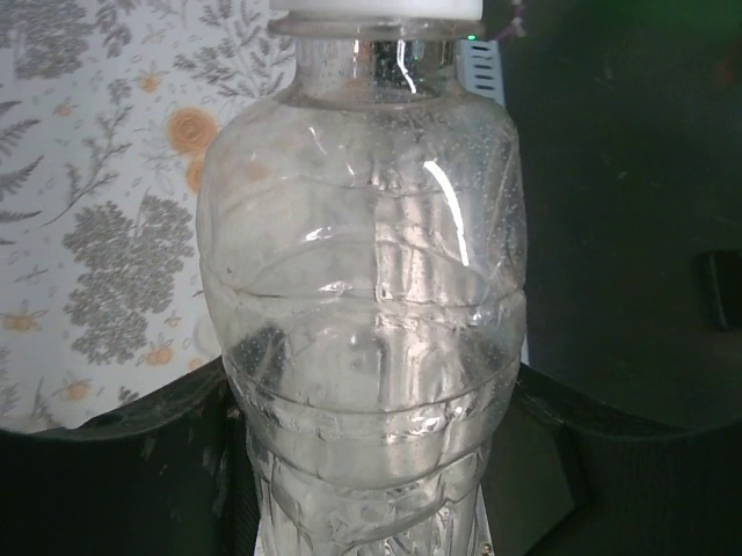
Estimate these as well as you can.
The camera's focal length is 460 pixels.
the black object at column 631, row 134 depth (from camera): 0.463 metres
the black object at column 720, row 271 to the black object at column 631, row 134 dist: 0.164 metres
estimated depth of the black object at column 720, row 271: 0.451 metres
